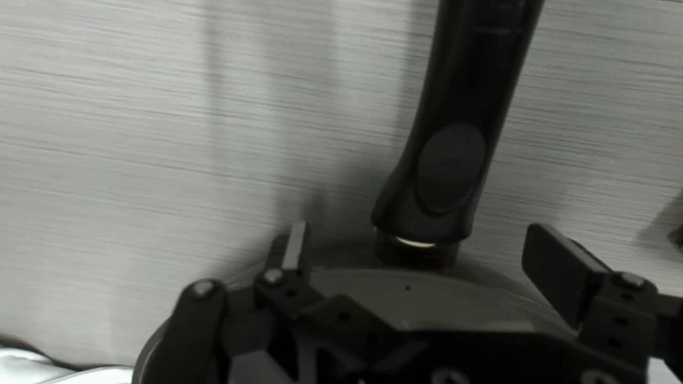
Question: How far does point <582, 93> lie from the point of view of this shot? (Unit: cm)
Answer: 17.7cm

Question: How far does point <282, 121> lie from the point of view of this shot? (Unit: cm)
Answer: 19.9cm

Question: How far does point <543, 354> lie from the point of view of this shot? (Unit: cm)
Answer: 8.9cm

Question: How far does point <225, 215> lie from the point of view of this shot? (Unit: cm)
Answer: 23.3cm

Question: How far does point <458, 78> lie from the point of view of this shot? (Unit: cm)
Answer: 13.6cm

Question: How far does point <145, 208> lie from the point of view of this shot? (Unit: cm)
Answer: 23.7cm

